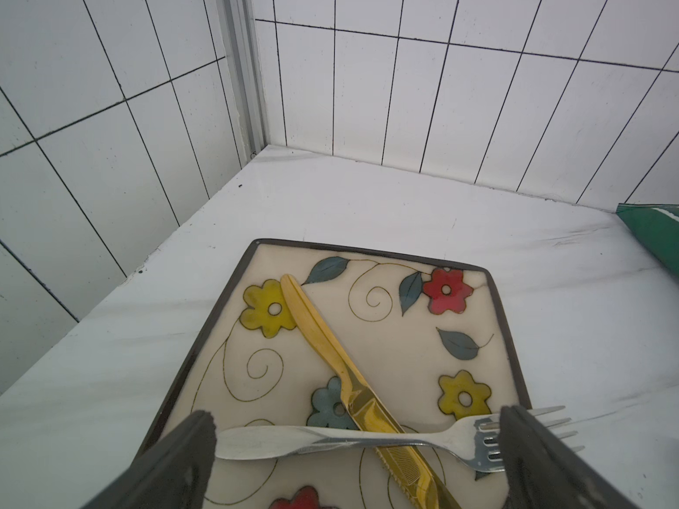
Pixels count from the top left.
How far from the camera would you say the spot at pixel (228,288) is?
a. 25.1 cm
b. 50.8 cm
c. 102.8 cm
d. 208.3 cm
a

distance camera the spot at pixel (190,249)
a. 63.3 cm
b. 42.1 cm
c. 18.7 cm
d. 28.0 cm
d

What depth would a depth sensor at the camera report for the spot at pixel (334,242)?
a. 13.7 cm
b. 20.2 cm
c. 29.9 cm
c

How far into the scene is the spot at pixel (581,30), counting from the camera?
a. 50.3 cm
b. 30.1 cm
b

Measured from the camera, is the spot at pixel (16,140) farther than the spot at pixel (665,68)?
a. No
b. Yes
a

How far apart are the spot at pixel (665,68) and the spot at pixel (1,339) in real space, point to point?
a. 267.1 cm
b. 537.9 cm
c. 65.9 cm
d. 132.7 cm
c

